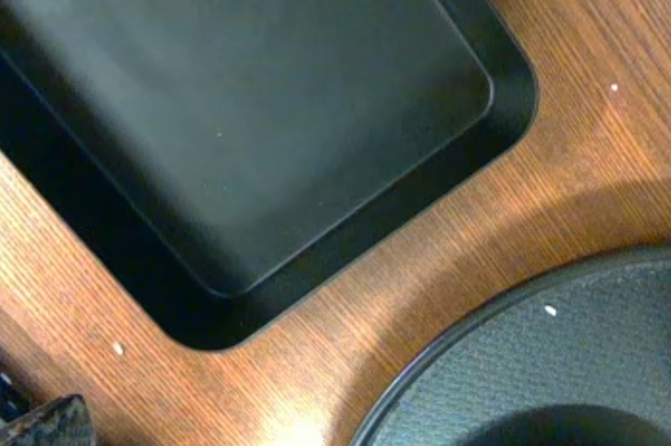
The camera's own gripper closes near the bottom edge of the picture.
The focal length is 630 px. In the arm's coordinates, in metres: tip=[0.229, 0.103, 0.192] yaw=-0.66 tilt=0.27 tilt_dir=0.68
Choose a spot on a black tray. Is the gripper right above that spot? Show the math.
Black tray: at (541, 385)
Spot straight below the gripper: (374, 193)
Gap right in the image ≈ 0.086 m
Gap up in the image ≈ -0.101 m
Image right, in the arm's axes = (cos(yaw), sin(yaw)) = (cos(-0.66), sin(-0.66)) = (0.790, -0.613)
Image up, in the arm's axes = (-sin(yaw), cos(yaw)) = (0.613, 0.790)
Move = gap right · image right + gap up · image up = 0.086 · (0.790, -0.613) + (-0.101) · (0.613, 0.790) = (0.006, -0.133) m
Goal = tip + move = (0.229, 0.103) + (0.006, -0.133) = (0.235, -0.030) m
Distance to move = √(0.006² + (-0.133)²) = 0.133 m
Lined up (within 0.02 m)? 0.133 ≥ 0.02, so no
